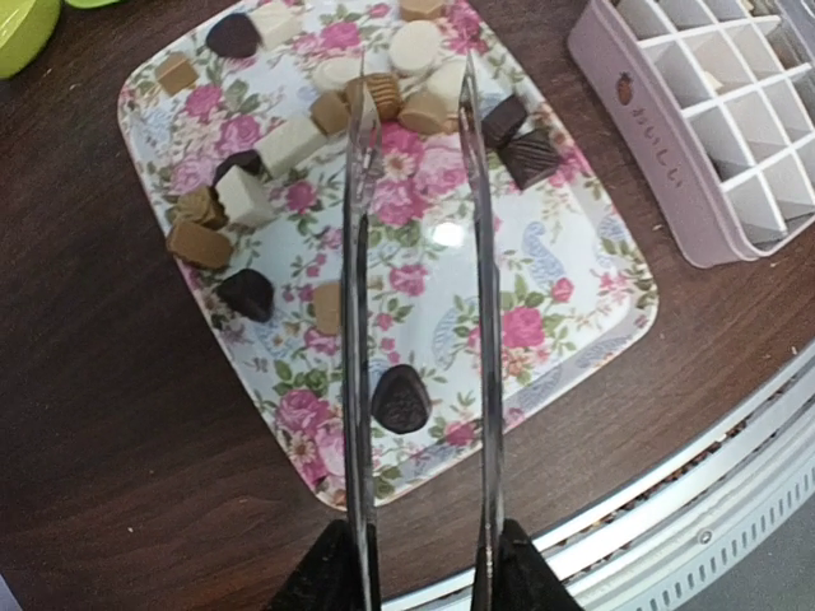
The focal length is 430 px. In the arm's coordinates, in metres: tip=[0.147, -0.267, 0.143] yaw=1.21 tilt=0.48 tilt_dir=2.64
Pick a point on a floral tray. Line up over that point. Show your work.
Floral tray: at (578, 292)
Spot straight below the gripper: (406, 438)
Offset right in the image ≈ 0.093 m
Offset up in the image ≈ 0.074 m
Image right, in the arm's axes = (cos(yaw), sin(yaw)) = (cos(1.21), sin(1.21)) = (0.353, 0.936)
Image up, in the arm's axes = (-sin(yaw), cos(yaw)) = (-0.936, 0.353)
Move = offset right × image right + offset up × image up = 0.093 × (0.353, 0.936) + 0.074 × (-0.936, 0.353) = (-0.036, 0.113) m
New position = tip + move = (0.147, -0.267) + (-0.036, 0.113) = (0.111, -0.154) m
Length of the move = √((-0.036)² + 0.113²) = 0.119 m
Lined up already (within 0.02 m)? 0.119 ≥ 0.02, so no
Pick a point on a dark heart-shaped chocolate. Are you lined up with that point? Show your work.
Dark heart-shaped chocolate: at (400, 406)
Spot straight below the gripper: (406, 438)
Offset right in the image ≈ -0.003 m
Offset up in the image ≈ 0.017 m
Image right, in the arm's axes = (cos(yaw), sin(yaw)) = (cos(1.21), sin(1.21)) = (0.353, 0.936)
Image up, in the arm's axes = (-sin(yaw), cos(yaw)) = (-0.936, 0.353)
Move = offset right × image right + offset up × image up = -0.003 × (0.353, 0.936) + 0.017 × (-0.936, 0.353) = (-0.017, 0.003) m
New position = tip + move = (0.147, -0.267) + (-0.017, 0.003) = (0.130, -0.264) m
Length of the move = √((-0.017)² + 0.003²) = 0.017 m
Lined up (within 0.02 m)? 0.017 < 0.02, so yes
